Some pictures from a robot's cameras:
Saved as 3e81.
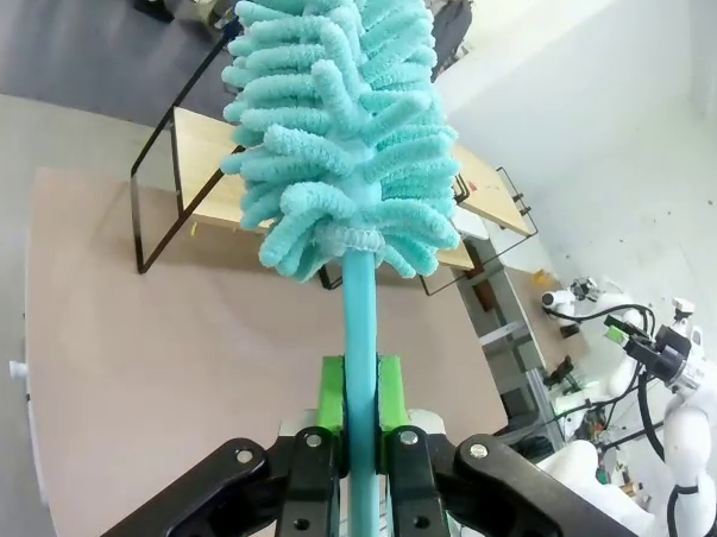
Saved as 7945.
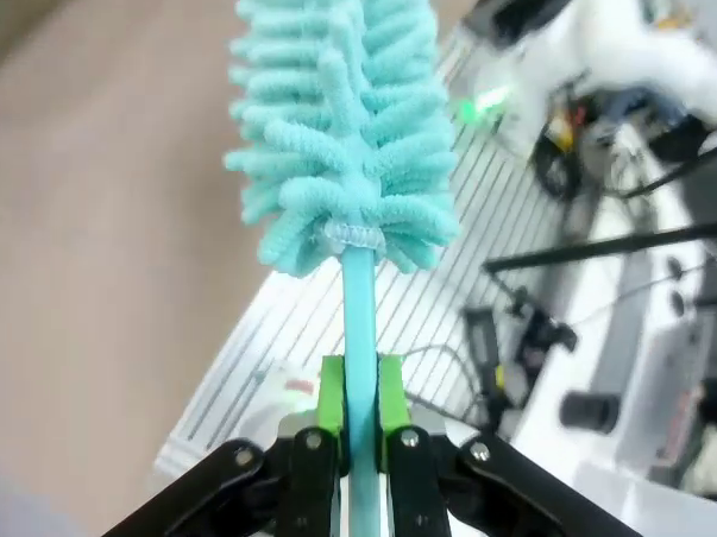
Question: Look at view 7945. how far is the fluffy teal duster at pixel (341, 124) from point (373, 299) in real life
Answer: 56 mm

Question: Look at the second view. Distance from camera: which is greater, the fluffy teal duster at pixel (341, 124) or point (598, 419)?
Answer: Point (598, 419)

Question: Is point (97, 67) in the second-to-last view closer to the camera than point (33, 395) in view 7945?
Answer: Nope

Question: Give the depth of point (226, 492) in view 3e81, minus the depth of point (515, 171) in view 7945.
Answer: -789 mm

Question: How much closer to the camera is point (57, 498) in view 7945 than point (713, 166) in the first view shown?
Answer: 2343 mm

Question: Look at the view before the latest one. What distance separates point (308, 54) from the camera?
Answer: 128 mm

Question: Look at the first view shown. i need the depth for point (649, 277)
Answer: 3209 mm

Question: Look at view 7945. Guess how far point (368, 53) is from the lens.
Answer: 136 mm

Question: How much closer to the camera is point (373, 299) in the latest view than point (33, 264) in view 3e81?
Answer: 336 mm

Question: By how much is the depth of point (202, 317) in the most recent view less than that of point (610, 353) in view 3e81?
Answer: 2801 mm

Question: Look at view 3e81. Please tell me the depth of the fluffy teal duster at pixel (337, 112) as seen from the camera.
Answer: 128 mm

